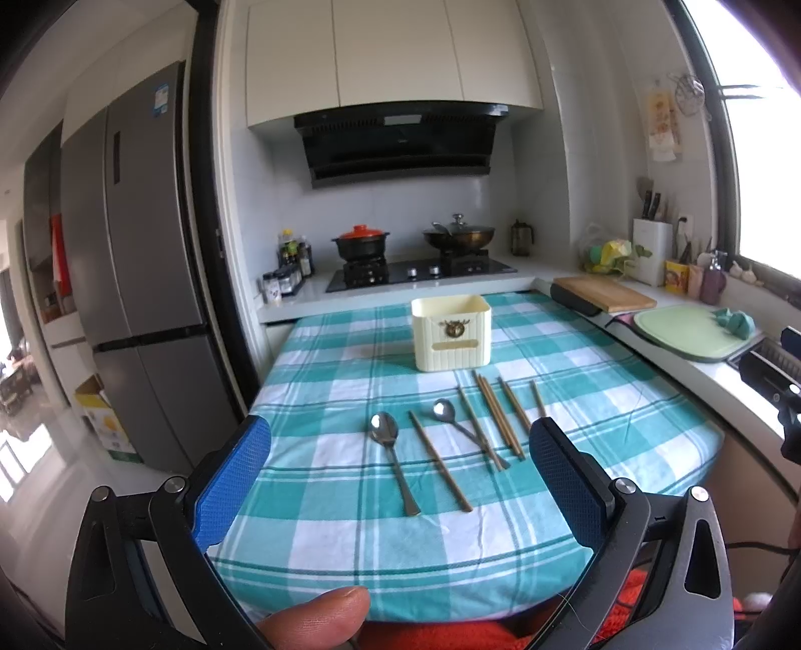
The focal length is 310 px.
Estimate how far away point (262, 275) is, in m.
1.125
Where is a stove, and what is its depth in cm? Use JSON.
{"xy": [374, 271], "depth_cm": 126.1}
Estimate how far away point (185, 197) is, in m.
0.821
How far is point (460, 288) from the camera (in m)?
1.059
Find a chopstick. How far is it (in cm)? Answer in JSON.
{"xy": [421, 432], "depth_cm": 47.7}
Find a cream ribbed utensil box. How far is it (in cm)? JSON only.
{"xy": [451, 328], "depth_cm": 60.6}
